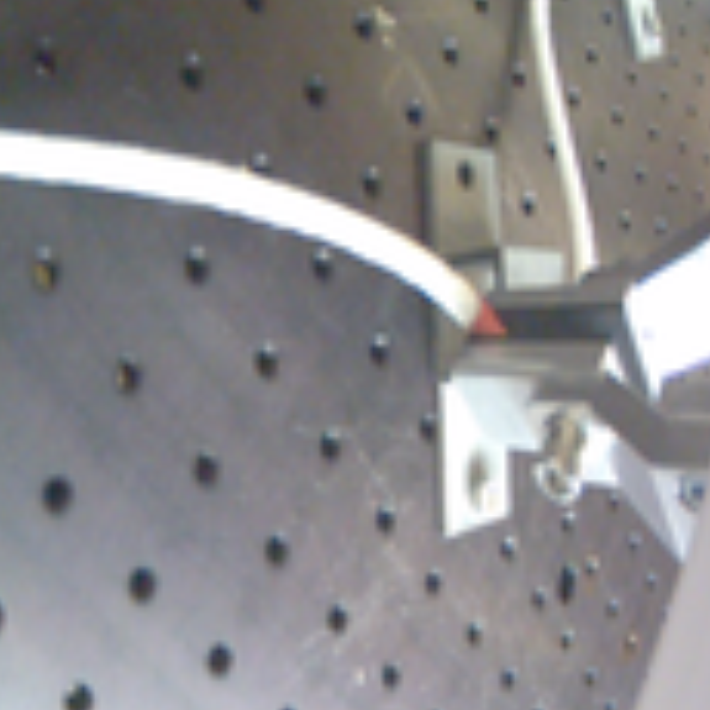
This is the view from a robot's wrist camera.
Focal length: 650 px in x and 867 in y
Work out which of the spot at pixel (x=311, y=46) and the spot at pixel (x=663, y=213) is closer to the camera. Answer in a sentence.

Between the spot at pixel (x=311, y=46) and the spot at pixel (x=663, y=213), the lens is nearest to the spot at pixel (x=311, y=46).

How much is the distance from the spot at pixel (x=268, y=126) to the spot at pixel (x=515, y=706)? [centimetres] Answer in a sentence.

The real-world distance between the spot at pixel (x=268, y=126) and the spot at pixel (x=515, y=706) is approximately 16.3 cm.

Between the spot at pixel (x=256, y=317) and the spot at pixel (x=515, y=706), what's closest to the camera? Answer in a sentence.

Comparing how far the spot at pixel (x=256, y=317) and the spot at pixel (x=515, y=706) are from the camera, the nearer is the spot at pixel (x=256, y=317).

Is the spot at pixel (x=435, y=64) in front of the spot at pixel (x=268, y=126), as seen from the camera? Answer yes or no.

No

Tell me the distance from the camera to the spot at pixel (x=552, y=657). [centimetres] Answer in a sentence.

Relative to the camera, the spot at pixel (x=552, y=657) sits at a depth of 22.1 cm.

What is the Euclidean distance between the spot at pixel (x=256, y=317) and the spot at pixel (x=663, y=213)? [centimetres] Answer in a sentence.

distance from the spot at pixel (x=256, y=317) to the spot at pixel (x=663, y=213) is roughly 21.7 cm

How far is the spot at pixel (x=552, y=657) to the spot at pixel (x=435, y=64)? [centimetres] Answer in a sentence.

distance from the spot at pixel (x=552, y=657) to the spot at pixel (x=435, y=64) is roughly 16.0 cm

